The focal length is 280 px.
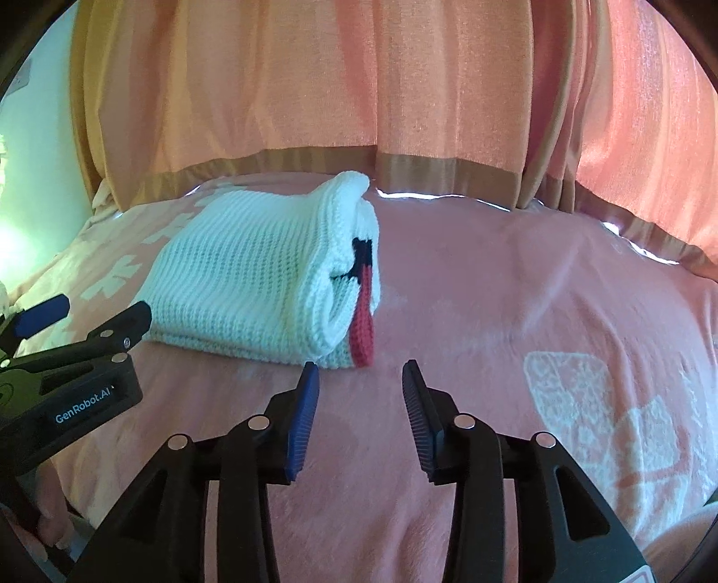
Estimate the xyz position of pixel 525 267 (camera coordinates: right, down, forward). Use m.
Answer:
(0.213, -0.042, 0.299)

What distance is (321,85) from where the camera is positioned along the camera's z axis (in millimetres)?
377

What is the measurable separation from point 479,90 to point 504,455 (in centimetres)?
47.7

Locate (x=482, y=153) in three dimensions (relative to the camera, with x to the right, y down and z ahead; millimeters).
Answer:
(215, -250, 385)

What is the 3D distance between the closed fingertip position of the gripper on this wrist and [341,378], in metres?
0.072

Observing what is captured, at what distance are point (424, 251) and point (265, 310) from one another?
20.9 centimetres

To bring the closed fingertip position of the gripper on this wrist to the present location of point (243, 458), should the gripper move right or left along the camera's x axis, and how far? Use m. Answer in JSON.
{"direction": "left", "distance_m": 0.030}

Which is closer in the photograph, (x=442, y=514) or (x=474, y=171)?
(x=442, y=514)

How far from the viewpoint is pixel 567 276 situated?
0.287 meters

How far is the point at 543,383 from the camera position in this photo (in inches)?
7.27

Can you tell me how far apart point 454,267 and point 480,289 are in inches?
1.69

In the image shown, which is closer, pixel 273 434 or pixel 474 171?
pixel 273 434

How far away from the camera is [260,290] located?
20.2cm

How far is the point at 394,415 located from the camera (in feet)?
0.573

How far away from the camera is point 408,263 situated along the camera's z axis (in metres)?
0.306

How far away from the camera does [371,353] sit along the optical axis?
193 mm

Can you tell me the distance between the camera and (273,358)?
0.200 metres

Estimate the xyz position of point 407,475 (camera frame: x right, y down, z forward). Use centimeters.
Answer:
(3.2, 10.6, 14.3)

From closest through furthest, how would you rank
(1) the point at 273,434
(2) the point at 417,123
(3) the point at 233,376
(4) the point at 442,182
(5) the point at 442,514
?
(1) the point at 273,434
(5) the point at 442,514
(3) the point at 233,376
(2) the point at 417,123
(4) the point at 442,182

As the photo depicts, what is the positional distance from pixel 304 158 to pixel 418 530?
0.577m

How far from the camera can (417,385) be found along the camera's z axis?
0.317 ft

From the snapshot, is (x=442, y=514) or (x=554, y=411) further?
(x=554, y=411)

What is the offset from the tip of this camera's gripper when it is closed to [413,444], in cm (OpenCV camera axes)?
(3.6, 5.6, 2.9)

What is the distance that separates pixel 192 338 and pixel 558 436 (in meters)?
0.299

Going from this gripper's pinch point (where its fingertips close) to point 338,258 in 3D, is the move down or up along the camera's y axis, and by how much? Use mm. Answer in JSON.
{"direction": "up", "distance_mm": 66}

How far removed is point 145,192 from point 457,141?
66.5 centimetres

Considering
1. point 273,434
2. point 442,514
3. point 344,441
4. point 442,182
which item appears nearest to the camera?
point 273,434
